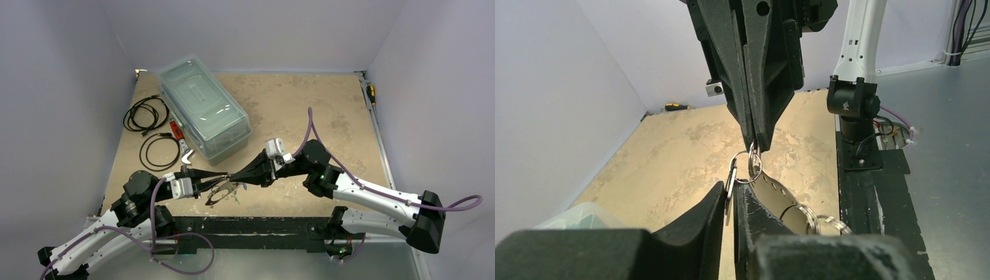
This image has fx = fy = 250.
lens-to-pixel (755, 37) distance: 140 millimeters
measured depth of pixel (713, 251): 76 millimeters
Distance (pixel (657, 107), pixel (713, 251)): 1039 millimeters
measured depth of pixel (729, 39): 144 millimeters
